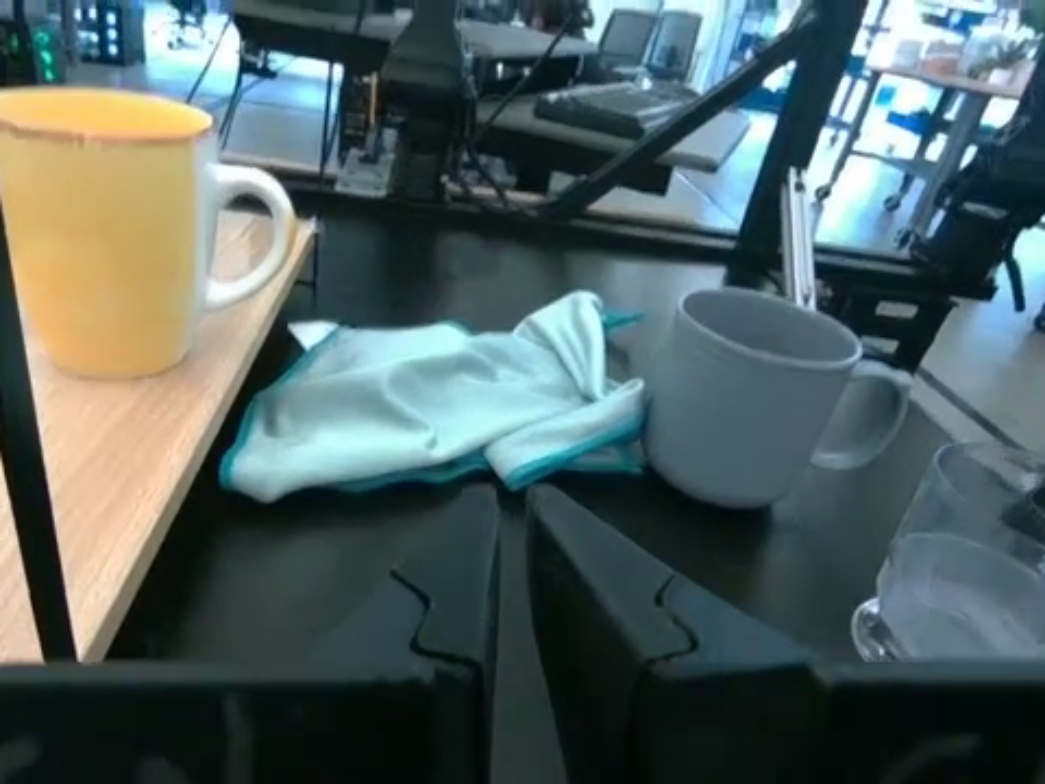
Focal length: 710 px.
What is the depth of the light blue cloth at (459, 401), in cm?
39.5
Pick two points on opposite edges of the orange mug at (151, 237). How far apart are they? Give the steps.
True size ≈ 11.9 cm
Opposite edges: (113, 91), (183, 356)
Apparent size = sqrt((183 - 113)^2 + (356 - 91)^2) = 274 px
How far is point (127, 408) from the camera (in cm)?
29.6
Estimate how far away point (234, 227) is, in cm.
50.3
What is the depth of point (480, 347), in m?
0.42
